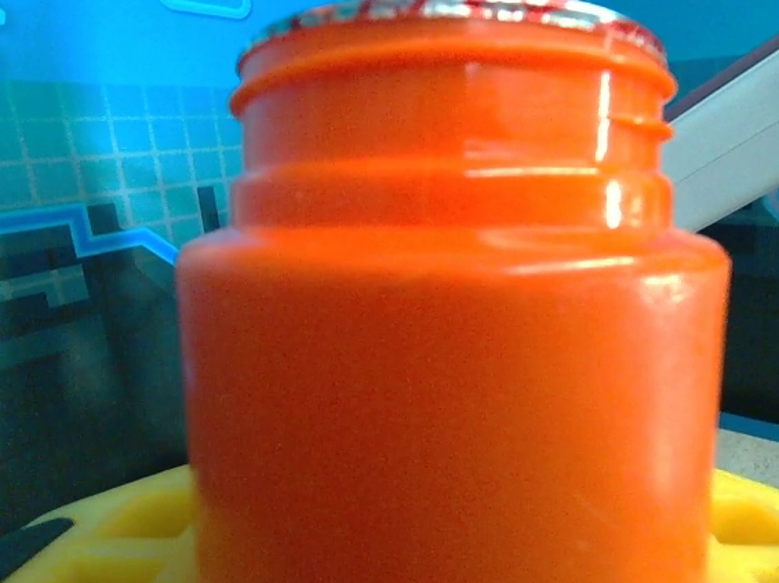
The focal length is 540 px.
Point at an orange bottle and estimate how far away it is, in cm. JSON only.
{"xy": [451, 317], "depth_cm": 4.3}
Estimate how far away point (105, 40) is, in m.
0.497
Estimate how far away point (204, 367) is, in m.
0.050
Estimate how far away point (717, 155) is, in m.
0.260
